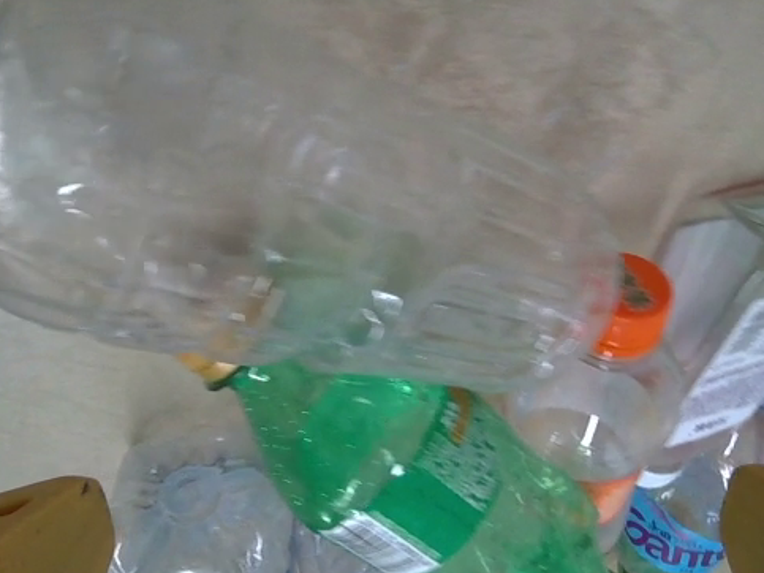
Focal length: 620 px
Which vertical rule-of-thirds line is the orange cap at (636,328) nearer to: left or right?
[A] right [B] left
=> [A] right
With respect to the orange cap at (636,328), does a leftward slide of the gripper in the camera image move it toward it or away from it?
[A] toward it [B] away from it
=> [B] away from it
